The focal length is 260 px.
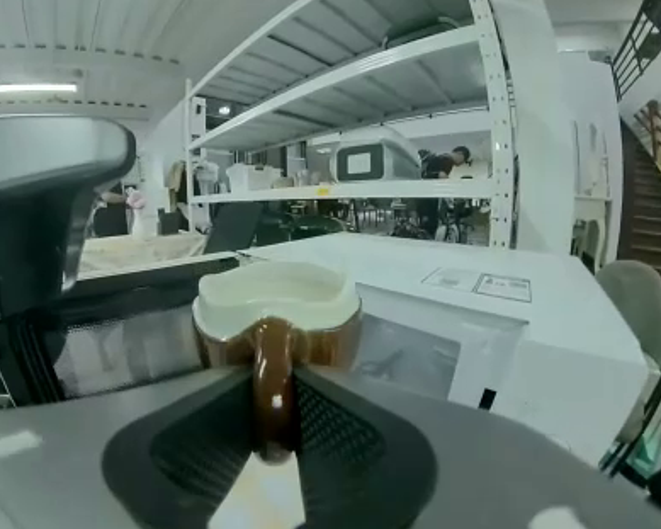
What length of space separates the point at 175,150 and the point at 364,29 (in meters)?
4.55

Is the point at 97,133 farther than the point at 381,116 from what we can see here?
No

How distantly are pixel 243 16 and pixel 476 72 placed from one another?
92.38 inches

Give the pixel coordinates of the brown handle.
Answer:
(274,393)

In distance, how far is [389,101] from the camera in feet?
3.50

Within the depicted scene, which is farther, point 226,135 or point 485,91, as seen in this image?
point 226,135

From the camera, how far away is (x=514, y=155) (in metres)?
0.55

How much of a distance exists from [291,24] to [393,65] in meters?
0.67

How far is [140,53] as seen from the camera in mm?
1904

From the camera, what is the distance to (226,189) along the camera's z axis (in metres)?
5.07

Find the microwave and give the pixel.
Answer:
[491,310]

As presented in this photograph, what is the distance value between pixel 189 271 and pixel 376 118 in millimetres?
1382

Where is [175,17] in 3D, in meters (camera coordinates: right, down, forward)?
(-1.395, -2.383, 1.525)

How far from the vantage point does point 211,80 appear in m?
1.34

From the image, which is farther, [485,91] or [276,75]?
[276,75]

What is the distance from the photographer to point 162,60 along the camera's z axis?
2193 mm

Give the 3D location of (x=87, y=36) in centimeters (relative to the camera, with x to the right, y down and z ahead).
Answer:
(-238.9, -232.3, 127.1)

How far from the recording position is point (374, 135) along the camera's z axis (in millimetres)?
928

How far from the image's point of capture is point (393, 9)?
84.1cm

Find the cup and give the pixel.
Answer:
(274, 300)
